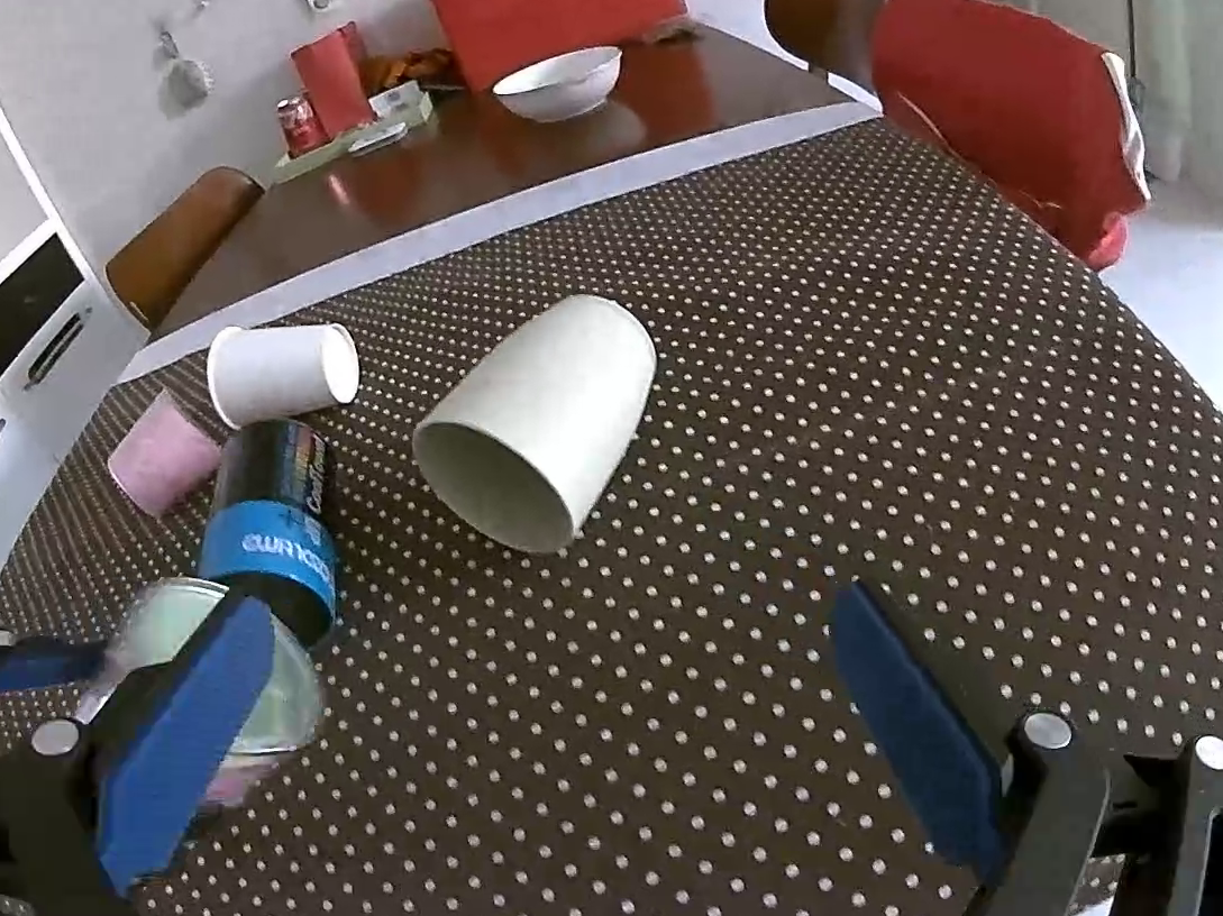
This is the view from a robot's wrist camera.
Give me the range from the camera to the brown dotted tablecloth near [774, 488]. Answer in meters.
0.289m
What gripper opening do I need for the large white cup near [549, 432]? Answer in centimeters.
7.6cm
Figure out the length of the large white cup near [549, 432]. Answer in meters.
0.124m
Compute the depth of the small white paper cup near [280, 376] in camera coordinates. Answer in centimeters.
43.3cm
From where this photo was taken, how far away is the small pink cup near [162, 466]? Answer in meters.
0.409m
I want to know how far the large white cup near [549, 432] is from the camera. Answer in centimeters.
26.8cm
